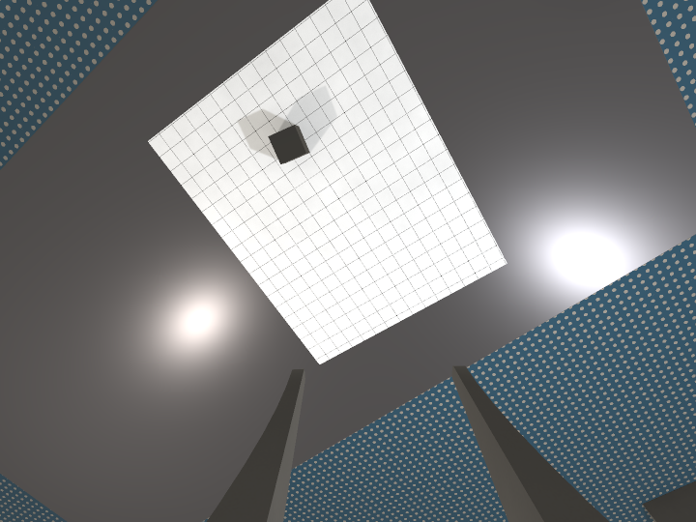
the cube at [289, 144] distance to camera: 383 millimetres
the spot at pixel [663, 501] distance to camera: 1525 millimetres
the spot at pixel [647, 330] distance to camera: 1287 millimetres
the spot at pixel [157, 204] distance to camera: 441 millimetres
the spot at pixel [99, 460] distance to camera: 584 millimetres
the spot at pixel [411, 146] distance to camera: 411 millimetres
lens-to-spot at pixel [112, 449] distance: 575 millimetres
